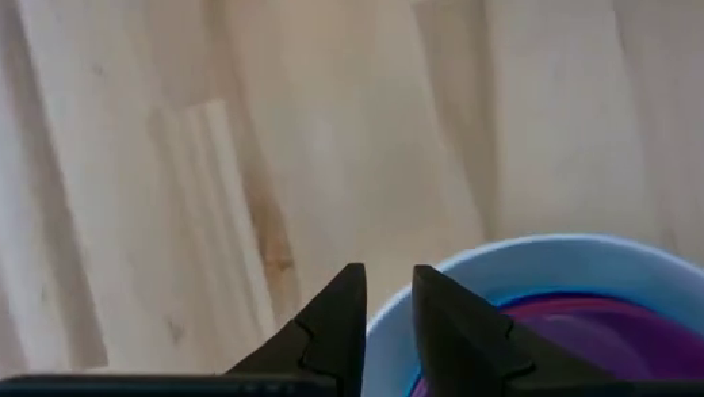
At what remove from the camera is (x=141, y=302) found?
0.713 ft

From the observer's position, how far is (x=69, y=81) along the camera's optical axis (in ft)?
0.71

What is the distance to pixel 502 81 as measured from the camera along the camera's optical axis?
7.91 inches

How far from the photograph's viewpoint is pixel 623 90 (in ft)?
0.65

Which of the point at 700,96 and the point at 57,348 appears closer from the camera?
the point at 700,96

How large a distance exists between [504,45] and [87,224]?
8.61 inches

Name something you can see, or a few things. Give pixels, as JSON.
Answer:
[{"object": "purple bowl", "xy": [638, 351]}]

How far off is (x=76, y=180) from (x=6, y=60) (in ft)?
0.23

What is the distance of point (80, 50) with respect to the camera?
0.704 ft

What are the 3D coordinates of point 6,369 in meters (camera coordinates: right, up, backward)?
(-0.183, -0.090, -0.224)

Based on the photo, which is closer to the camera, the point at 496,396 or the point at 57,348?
the point at 496,396

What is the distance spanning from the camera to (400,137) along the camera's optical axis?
0.20 m

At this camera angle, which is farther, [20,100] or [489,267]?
[20,100]

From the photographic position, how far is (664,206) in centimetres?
19.8

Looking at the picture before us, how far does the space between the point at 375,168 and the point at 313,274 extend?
5.9cm

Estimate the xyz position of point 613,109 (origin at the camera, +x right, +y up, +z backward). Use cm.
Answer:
(11.7, 4.0, -19.8)

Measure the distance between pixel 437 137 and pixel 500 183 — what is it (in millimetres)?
36

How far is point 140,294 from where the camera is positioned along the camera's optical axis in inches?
8.55
